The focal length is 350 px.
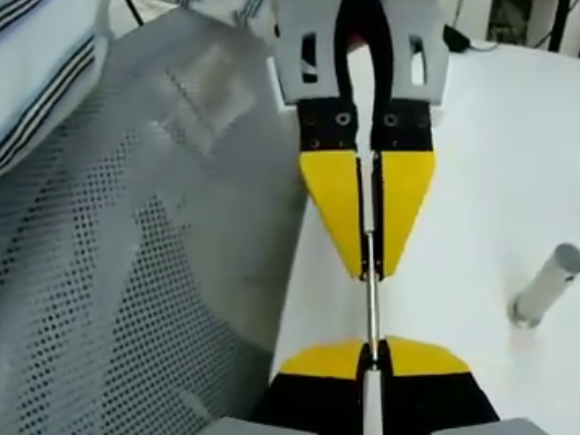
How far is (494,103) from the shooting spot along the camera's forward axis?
12.79 inches

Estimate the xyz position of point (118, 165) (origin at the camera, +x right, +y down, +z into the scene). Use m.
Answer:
(-0.098, -0.026, 0.176)

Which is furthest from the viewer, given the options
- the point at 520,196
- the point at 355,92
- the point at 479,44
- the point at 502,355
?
the point at 479,44

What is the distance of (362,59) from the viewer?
1.387ft

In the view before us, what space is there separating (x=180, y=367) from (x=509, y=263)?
0.726 ft

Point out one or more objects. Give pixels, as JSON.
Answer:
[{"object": "mesh chair", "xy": [101, 328]}]

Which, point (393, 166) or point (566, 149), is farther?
point (566, 149)

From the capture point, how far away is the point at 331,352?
0.320 feet

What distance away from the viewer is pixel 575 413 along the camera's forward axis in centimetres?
12.5

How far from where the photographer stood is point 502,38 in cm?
177.9

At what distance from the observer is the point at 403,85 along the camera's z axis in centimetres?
12.2

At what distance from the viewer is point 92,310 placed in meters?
0.150

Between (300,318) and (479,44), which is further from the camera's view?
(479,44)

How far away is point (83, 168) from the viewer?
0.159 m

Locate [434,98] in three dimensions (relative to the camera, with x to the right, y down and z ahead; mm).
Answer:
(55, -46, 120)

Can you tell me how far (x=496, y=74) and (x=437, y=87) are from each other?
355 mm

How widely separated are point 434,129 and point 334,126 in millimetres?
228

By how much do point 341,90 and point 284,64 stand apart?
1.02 inches
